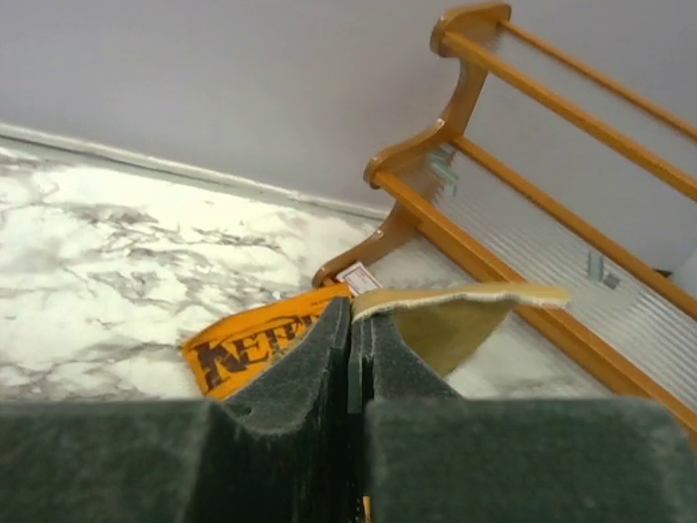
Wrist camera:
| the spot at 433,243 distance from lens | 668 mm |
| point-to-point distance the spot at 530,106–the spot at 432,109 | 112 mm |
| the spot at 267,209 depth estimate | 670 mm |
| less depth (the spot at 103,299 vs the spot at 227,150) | the spot at 103,299 |
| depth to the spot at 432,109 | 609 mm |
